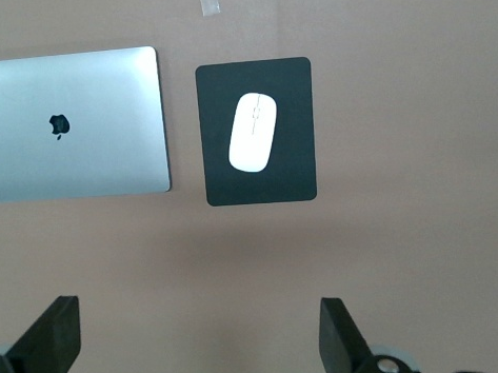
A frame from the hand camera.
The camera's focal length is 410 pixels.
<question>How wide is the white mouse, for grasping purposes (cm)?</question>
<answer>6.1 cm.</answer>
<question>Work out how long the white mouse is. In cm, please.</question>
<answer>11.4 cm.</answer>
